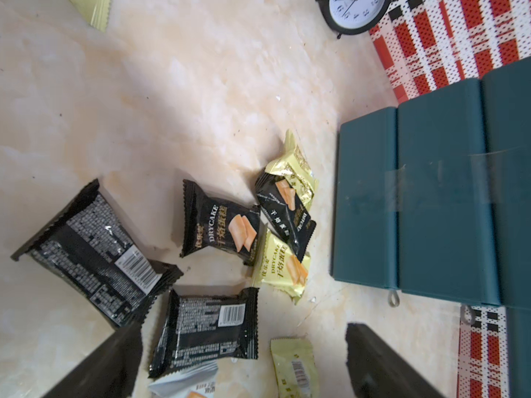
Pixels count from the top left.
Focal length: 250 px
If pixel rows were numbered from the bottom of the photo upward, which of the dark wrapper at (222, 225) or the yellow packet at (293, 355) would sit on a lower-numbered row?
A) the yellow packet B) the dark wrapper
A) the yellow packet
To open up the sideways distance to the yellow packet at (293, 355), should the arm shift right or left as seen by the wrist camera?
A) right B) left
B) left
